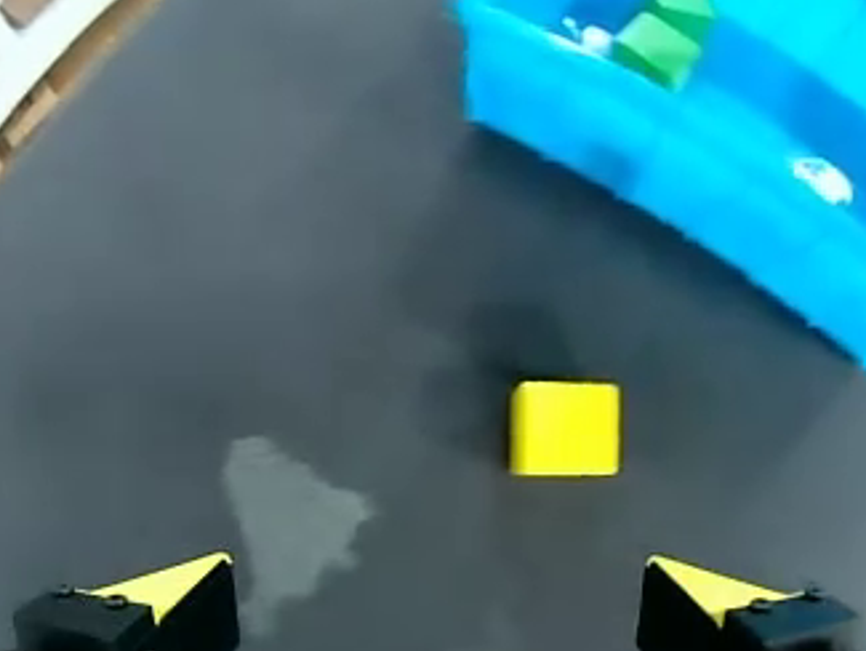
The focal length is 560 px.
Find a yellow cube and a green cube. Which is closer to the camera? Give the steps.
Yellow cube: at (566, 422), depth ≈ 17.5 cm
Green cube: at (662, 54), depth ≈ 19.9 cm
Depths: 17.5 < 19.9
Closer to the camera: yellow cube
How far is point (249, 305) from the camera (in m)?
0.217
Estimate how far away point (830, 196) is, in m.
0.218
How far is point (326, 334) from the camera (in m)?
0.214
